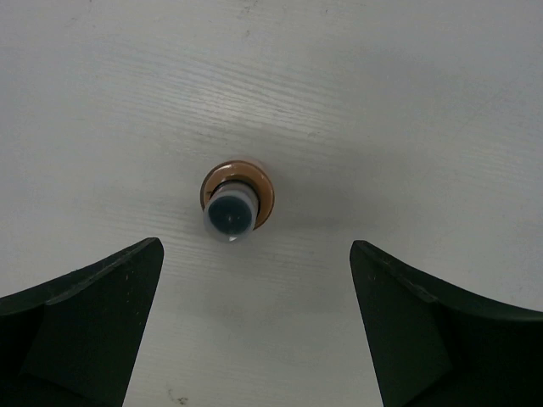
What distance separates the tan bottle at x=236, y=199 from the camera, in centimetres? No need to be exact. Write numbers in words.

Twelve centimetres.

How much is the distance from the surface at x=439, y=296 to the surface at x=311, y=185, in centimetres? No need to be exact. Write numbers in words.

Thirteen centimetres.

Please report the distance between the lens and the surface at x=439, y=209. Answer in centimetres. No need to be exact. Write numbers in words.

Twenty-two centimetres.

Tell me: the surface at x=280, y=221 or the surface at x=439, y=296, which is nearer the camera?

The surface at x=439, y=296.

